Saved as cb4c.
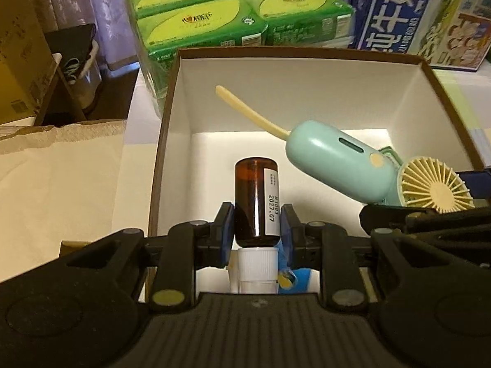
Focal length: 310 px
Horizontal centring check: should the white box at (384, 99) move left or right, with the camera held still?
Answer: left
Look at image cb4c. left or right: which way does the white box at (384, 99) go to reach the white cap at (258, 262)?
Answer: left
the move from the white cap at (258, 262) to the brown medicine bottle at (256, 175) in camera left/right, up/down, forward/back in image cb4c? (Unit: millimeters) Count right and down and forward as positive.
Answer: [-1, -38, 16]
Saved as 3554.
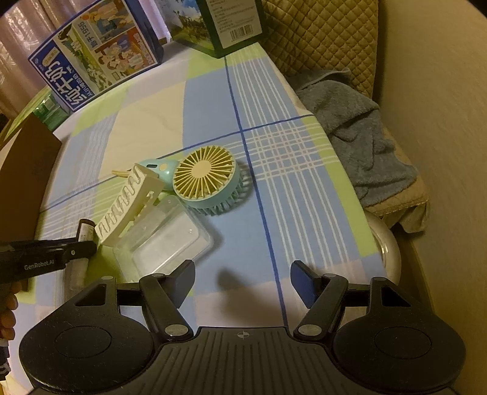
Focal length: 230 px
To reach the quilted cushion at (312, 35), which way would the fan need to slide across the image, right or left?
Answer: right
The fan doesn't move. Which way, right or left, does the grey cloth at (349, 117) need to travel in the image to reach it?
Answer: left
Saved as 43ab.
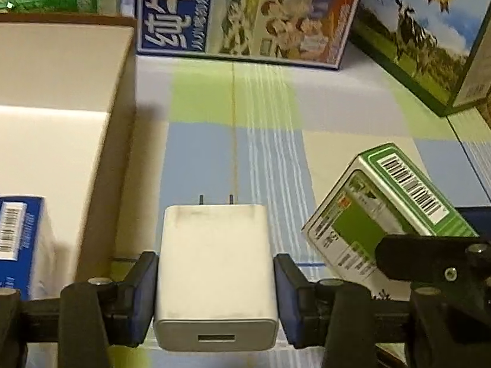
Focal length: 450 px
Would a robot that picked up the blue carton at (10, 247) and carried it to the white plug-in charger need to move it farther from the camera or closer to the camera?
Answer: closer
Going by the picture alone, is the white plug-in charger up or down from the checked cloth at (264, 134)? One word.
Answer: down
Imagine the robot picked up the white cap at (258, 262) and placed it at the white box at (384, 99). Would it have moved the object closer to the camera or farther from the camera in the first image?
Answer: farther
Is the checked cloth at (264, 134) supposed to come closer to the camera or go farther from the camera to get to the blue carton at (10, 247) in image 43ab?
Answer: closer
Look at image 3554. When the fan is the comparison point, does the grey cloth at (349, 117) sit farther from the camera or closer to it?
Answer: farther
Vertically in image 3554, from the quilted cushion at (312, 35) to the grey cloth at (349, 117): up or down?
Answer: down
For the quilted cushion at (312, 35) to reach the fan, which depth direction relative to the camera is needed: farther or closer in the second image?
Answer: closer
